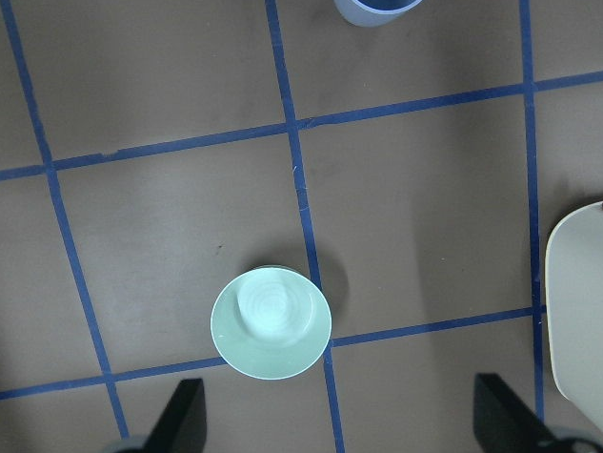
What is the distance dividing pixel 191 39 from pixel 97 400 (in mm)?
403

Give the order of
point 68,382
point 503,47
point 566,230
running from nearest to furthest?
point 503,47 < point 566,230 < point 68,382

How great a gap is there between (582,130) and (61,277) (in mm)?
560

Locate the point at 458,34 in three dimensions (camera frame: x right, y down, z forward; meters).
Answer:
(0.150, -0.183, 0.423)

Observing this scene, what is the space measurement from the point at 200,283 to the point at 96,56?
0.244 m

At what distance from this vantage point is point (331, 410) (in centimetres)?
51.2

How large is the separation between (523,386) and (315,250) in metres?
0.294

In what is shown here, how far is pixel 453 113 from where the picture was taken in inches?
17.30

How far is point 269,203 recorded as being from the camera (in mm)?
456

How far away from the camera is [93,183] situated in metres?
0.448

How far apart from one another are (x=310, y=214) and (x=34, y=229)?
0.284m

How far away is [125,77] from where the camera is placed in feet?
1.396

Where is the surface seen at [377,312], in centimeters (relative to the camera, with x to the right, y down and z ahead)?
(8.4, 9.4, 48.6)

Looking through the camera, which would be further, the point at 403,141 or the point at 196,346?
the point at 196,346

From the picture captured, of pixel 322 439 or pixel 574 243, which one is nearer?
pixel 574 243

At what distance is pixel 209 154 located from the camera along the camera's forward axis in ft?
1.455

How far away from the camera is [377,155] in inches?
17.62

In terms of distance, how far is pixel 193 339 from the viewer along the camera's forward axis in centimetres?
48.8

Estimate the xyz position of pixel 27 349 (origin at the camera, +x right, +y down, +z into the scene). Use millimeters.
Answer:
(-302, 135, 487)

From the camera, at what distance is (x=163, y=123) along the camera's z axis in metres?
0.436

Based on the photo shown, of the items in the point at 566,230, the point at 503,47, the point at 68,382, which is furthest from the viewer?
the point at 68,382

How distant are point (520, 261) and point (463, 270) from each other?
62 millimetres

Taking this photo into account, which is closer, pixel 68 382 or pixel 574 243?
pixel 574 243
